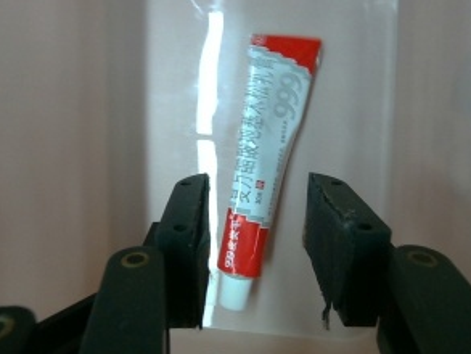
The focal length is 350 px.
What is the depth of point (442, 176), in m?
0.164
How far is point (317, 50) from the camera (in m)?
0.166
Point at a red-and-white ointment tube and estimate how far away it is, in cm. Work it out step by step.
Pixel: (282, 55)
Edge pixels: (221, 303), (288, 36)
Size in the image = √((288 − 221)² + (303 − 36)²) = 275 px
True size ≈ 13.9 cm
Distance = focal length × true size ÷ size in the image = 350 × 13.9 ÷ 275 = 17.7 cm
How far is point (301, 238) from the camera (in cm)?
17.9
